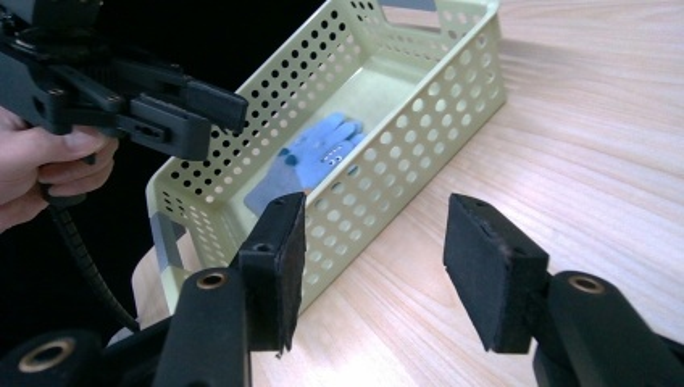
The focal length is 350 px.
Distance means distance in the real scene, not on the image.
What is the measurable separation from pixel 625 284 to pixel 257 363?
0.246 m

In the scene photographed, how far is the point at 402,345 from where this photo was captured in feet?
0.727

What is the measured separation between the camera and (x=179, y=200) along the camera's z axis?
1.203ft

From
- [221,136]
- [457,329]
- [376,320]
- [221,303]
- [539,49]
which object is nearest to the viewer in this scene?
[221,303]

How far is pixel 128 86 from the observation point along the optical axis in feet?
0.736

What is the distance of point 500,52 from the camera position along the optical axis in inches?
12.41

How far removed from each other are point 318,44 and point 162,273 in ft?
0.906

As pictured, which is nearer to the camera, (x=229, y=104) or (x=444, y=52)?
(x=229, y=104)

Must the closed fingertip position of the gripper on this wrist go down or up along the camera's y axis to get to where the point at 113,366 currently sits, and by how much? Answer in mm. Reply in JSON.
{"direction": "down", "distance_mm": 23}

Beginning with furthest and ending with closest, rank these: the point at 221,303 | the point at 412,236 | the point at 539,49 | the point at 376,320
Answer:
the point at 539,49
the point at 412,236
the point at 376,320
the point at 221,303

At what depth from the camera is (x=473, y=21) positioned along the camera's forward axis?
0.249 m

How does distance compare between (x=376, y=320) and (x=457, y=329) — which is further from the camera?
(x=376, y=320)

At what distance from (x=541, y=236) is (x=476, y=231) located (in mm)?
160

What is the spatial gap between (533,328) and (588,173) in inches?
7.57

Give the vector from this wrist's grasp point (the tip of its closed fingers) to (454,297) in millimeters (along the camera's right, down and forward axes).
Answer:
(62, 59, 108)

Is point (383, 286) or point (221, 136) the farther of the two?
point (221, 136)

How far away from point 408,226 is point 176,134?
0.171m

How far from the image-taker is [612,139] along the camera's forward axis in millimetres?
222

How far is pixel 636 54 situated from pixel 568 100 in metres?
0.053

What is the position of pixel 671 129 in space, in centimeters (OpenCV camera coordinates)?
(19.6, -3.8, 20.7)

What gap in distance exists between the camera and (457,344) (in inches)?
8.08

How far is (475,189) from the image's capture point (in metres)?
0.255

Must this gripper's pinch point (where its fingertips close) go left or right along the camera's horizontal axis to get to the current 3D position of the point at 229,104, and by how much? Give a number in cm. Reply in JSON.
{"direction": "left", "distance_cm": 8.1}

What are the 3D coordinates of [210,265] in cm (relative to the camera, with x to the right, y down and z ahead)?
(-11.4, 6.3, 30.5)

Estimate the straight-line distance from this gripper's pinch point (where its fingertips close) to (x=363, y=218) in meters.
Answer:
0.144

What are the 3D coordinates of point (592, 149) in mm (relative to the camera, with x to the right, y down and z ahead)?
(162, -29, 225)

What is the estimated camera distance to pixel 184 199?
37.5cm
